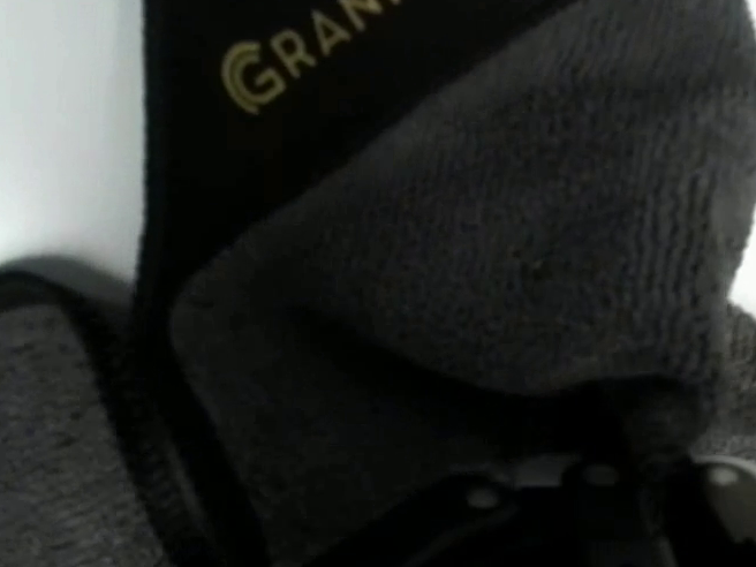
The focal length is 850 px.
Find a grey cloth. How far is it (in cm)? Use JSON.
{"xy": [491, 272], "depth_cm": 13.4}
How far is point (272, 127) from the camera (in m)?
0.137
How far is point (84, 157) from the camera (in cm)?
13.8
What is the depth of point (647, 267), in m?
0.129
